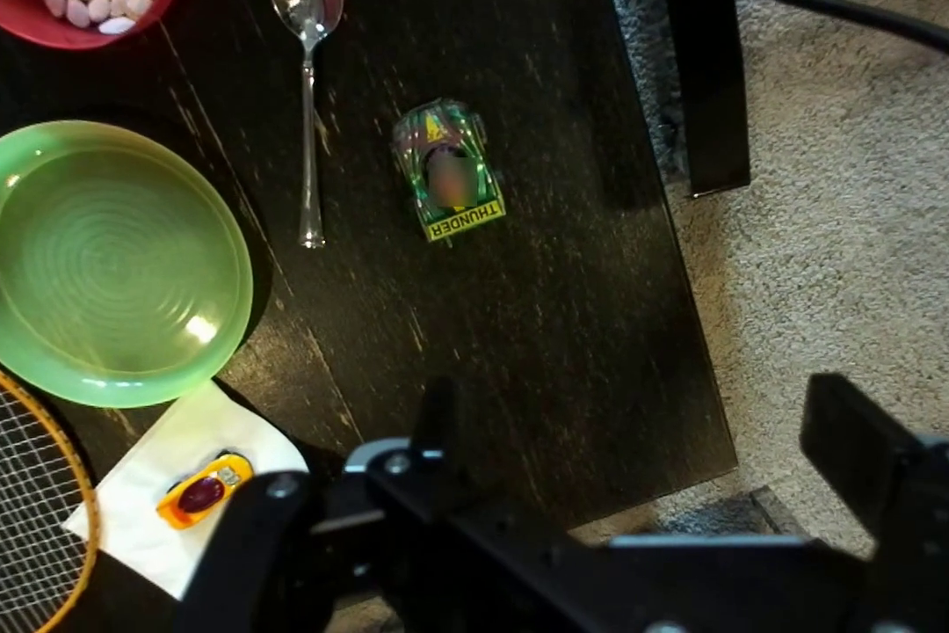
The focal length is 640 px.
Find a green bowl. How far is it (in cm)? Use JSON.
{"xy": [100, 265], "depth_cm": 42.6}
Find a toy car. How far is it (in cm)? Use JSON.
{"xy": [440, 130], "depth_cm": 39.0}
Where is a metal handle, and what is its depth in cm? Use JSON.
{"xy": [311, 238], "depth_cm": 43.1}
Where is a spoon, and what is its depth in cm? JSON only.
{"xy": [315, 25], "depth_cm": 38.5}
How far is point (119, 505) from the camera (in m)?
0.47
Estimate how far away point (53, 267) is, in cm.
42.4
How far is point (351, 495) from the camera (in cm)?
11.4
